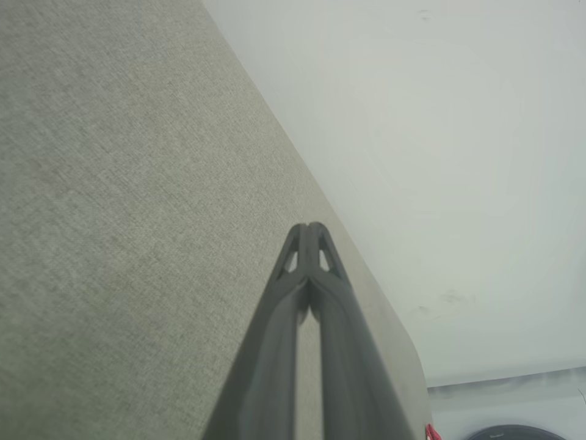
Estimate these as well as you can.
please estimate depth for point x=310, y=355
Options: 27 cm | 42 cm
27 cm
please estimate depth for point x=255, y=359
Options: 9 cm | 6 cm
6 cm
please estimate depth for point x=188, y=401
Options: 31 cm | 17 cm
17 cm
